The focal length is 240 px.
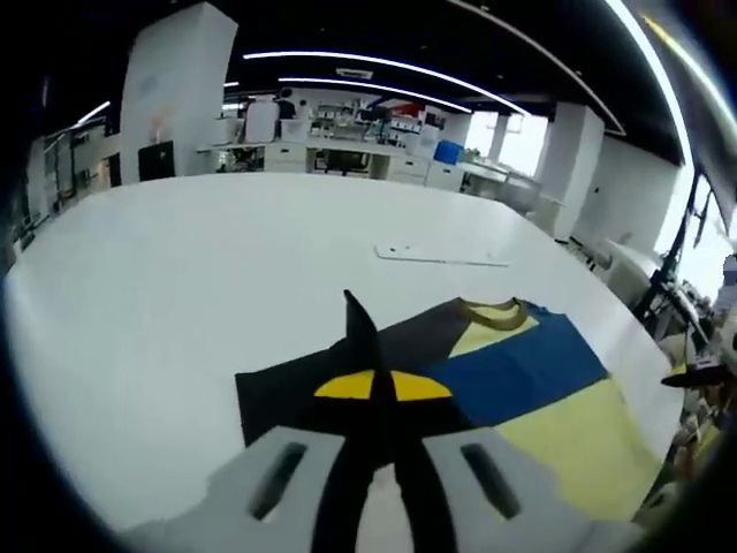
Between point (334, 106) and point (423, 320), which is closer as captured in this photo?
point (423, 320)

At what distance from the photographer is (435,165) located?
2179mm

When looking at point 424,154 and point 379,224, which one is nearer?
point 379,224

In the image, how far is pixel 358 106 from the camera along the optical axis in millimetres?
5063

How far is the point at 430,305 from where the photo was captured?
13.10 inches

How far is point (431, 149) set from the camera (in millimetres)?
2194

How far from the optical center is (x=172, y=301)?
0.781 ft

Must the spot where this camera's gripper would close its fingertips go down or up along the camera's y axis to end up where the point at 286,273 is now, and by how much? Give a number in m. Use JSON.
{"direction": "up", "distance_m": 0.049}

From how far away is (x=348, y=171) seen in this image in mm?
2991

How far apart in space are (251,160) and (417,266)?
8.950 feet

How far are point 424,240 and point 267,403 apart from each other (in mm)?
433

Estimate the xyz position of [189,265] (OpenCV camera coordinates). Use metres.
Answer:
(-0.308, -0.011, 0.305)

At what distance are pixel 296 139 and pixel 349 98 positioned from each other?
14.729 ft

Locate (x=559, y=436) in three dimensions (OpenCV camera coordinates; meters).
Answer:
(0.198, 0.181, 0.167)

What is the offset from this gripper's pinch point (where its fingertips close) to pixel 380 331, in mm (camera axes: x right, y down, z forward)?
(3, 18, 153)

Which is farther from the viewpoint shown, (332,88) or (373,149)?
(332,88)

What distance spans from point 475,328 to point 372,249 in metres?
0.231

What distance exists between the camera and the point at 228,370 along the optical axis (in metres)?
0.191

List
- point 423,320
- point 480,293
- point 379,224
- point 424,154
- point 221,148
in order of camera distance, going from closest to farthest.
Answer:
point 423,320 → point 480,293 → point 379,224 → point 221,148 → point 424,154

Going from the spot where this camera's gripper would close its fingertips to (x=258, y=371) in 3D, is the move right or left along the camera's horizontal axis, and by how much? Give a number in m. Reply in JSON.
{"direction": "left", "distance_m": 0.114}

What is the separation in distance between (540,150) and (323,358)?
222.59 inches

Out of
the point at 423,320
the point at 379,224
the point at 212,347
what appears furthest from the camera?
the point at 379,224

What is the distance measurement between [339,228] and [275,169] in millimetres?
1876

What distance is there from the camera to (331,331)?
266 mm

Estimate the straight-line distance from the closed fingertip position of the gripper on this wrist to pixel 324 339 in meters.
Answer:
0.144

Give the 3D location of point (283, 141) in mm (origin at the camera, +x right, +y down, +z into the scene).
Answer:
(-895, -1222, 1911)

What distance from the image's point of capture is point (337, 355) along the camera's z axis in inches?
9.34
